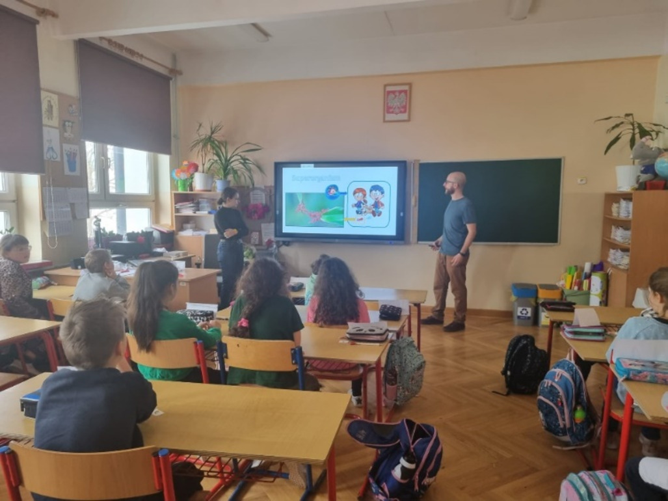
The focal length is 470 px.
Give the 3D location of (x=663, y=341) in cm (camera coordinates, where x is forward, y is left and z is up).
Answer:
(194, -136, -37)

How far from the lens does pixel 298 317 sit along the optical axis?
7.65 feet

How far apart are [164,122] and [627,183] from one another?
206 inches

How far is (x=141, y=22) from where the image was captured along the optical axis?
416cm

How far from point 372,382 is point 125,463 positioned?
2472mm

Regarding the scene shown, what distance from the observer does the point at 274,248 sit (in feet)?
19.6

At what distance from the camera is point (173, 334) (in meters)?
2.15

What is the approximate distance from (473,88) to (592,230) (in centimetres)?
204

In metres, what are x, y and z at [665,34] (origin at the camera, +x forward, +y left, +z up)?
(4.66, -3.28, 2.14)

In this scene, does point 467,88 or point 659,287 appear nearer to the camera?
point 659,287

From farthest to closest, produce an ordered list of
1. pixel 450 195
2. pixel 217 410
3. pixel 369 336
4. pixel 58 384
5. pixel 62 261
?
1. pixel 450 195
2. pixel 62 261
3. pixel 369 336
4. pixel 217 410
5. pixel 58 384

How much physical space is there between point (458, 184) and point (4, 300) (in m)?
4.11

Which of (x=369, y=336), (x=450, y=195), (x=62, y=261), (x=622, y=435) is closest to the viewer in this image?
(x=622, y=435)

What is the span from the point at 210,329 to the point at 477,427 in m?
1.68

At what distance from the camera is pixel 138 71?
5.39 m

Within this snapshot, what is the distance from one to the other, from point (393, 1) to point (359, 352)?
2.71 m

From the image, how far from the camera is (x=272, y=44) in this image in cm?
572

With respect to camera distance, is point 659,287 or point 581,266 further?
point 581,266

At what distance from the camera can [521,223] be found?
528cm

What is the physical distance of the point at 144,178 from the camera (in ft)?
19.8

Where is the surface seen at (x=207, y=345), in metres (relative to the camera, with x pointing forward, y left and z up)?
(2.21, 0.59, -0.44)

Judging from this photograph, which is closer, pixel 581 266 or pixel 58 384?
pixel 58 384

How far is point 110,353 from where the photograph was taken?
142cm
